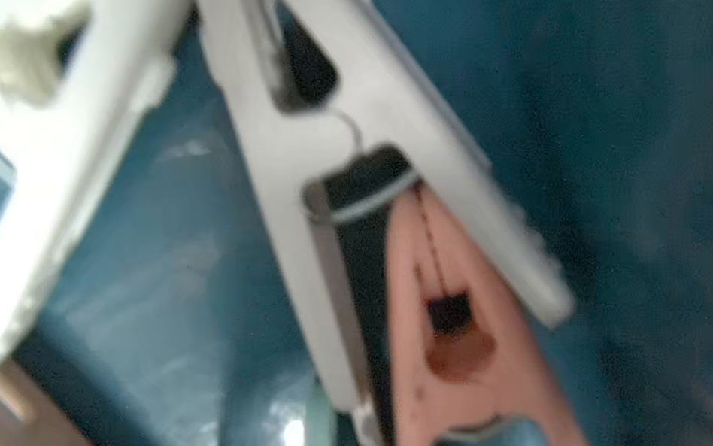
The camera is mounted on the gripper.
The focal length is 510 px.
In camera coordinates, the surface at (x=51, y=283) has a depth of 6.9 cm.
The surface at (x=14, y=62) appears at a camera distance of 5.8 cm.
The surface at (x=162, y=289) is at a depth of 7.4 cm.
